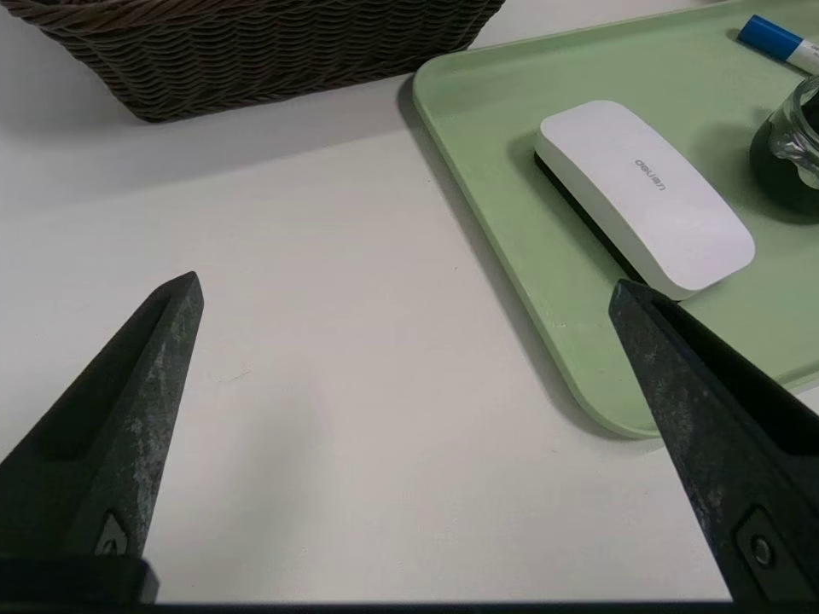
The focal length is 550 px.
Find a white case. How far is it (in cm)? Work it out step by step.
Location: (644, 192)
Opposite edges: (572, 108), (718, 281)
Span in pixels = √((718 − 572)² + (281 − 108)²) = 226 px
Physical span ≈ 12.8 cm
Distance = focal length × physical span / span in pixels = 550 × 12.8 / 226 = 31.2 cm
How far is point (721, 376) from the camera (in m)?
0.09
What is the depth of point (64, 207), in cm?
30.8
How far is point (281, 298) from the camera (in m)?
0.29
